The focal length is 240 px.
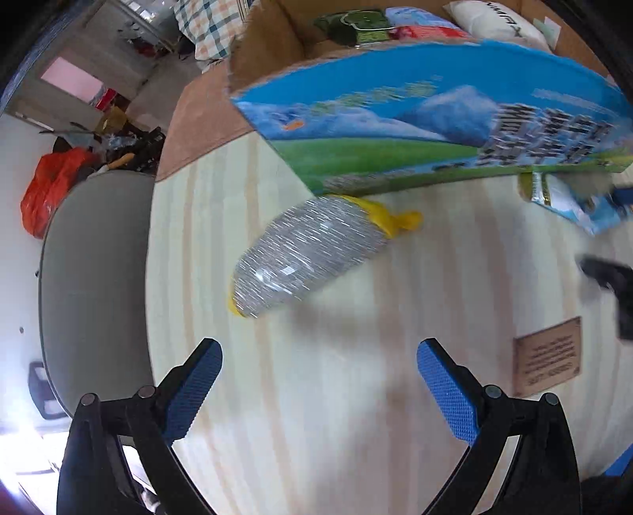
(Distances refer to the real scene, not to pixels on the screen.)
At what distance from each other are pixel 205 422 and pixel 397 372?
0.17 meters

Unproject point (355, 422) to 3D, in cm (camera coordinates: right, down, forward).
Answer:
(2.3, 9.5, 12.9)

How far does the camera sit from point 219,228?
0.19m

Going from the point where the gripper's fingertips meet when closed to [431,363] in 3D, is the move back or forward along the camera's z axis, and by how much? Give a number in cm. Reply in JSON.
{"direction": "back", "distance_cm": 4.0}

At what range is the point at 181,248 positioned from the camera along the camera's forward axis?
199mm

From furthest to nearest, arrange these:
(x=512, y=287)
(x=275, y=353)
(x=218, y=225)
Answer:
(x=218, y=225), (x=275, y=353), (x=512, y=287)

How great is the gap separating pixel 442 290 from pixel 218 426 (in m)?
0.20

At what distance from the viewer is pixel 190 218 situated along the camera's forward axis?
201 mm

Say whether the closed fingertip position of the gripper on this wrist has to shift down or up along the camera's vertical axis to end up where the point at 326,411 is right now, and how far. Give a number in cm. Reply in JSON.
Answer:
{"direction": "down", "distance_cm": 5.6}

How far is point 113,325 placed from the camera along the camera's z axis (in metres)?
0.21

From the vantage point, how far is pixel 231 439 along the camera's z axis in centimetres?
15.4

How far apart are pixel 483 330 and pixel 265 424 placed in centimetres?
15.8

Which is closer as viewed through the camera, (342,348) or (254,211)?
(342,348)

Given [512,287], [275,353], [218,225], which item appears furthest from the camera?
[218,225]

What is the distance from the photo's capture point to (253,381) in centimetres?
15.5

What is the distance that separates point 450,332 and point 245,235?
0.503 ft

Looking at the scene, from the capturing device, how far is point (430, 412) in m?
0.12

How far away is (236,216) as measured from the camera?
7.15 inches

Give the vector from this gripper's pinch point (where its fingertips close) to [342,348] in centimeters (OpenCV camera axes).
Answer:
(1.5, 1.3, 0.9)

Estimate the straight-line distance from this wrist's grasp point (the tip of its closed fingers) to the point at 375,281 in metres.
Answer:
0.04

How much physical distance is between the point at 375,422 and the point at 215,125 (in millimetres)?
308

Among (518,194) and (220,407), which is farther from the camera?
(220,407)

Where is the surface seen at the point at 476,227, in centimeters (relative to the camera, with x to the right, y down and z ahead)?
(9.6, -2.5, 12.3)

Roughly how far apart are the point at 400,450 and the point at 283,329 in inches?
4.47

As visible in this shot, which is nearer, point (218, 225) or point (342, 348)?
point (342, 348)

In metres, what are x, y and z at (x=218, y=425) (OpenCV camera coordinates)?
(-0.083, 0.131, 0.160)

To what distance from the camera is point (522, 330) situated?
0.10 metres
